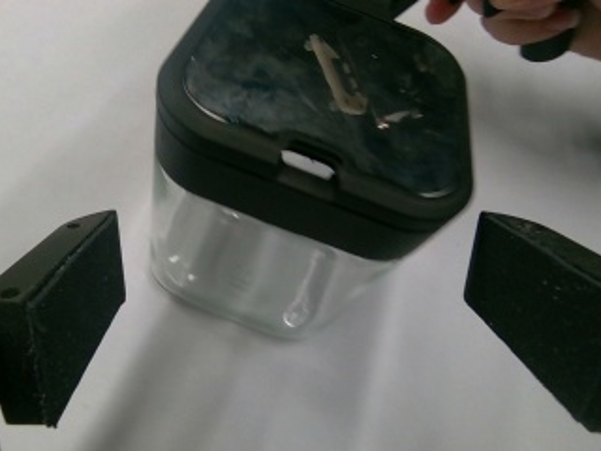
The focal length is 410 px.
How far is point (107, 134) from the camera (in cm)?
18.8
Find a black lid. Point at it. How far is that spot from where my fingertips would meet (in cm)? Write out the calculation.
Where the fingertips would meet: pixel (290, 232), depth ~ 11.2 cm
Black lid: pixel (305, 77), depth ~ 10.0 cm
Forward = object depth - fingertip depth = 10.0 - 11.2 = -1.2 cm
Right of the fingertips ~ 0.3 cm
Down from the fingertips ~ -3.8 cm
Straight-line distance = sqrt(forward**2 + right**2 + down**2) = sqrt((-1.2)**2 + 0.3**2 + (-3.8)**2) = 4.0 cm
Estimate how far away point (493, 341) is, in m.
0.17
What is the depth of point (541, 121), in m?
0.28
